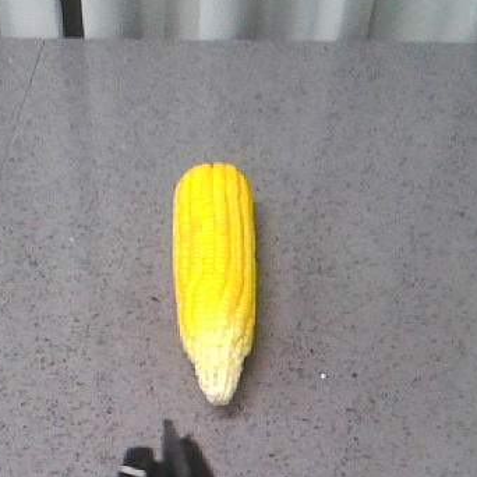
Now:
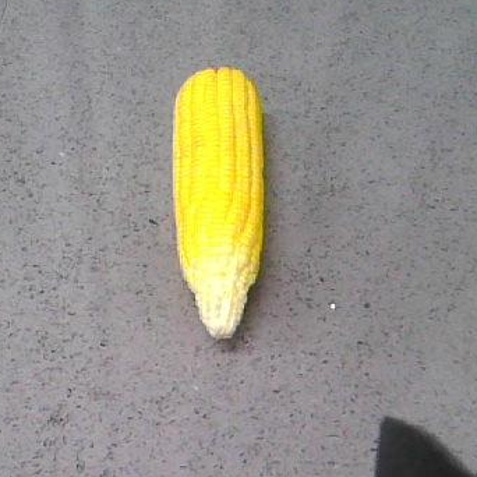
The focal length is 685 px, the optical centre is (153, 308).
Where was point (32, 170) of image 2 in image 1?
[44, 254]
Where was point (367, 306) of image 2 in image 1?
[355, 375]
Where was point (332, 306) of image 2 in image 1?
[322, 375]
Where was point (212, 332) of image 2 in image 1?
[210, 399]
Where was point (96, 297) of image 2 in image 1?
[103, 368]
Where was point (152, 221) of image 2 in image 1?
[155, 298]
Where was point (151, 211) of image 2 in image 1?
[153, 289]
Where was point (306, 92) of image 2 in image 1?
[294, 183]
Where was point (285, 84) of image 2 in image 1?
[275, 176]
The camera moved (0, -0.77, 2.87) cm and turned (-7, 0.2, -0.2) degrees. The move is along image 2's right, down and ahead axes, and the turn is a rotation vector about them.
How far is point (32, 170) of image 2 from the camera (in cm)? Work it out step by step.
Same point in image 1: (44, 254)
Lens distortion: small
With the camera's turn undone = (44, 254) rotated by (7, -0.2, 0.2) degrees = (40, 168)
Shift in x = 40 − 32 = 8 px, too small to triangulate
Depth ≈ 41.9 cm
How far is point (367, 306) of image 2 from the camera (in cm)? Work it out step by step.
Same point in image 1: (355, 375)
Lens distortion: small
With the camera's turn undone = (355, 375) rotated by (7, -0.2, 0.2) degrees = (351, 292)
Shift in x = 351 − 367 = -16 px
Pixels from centre = 351 − 153 = 198 px
Depth = (focal length × move right − pixels from centre × move ahead) ÷ shift = (685 × 0 − 198 × 2.87) ÷ (-16) = (0 − 568.26) ÷ (-16) = -568.26 ÷ (-16) = 35.5 cm
